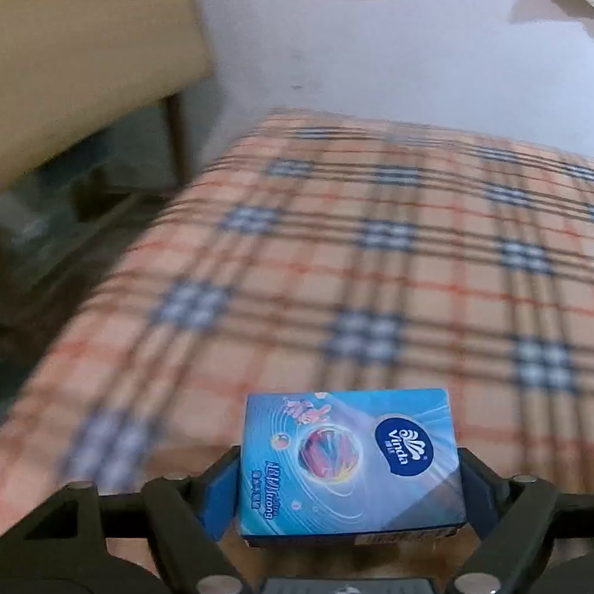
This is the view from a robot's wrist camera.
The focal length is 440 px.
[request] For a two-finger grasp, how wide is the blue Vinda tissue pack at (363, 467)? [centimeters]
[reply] 6.4 cm
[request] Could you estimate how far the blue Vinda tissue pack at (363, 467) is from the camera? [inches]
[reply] 4.9 in
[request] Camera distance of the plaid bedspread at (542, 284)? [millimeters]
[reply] 267 mm
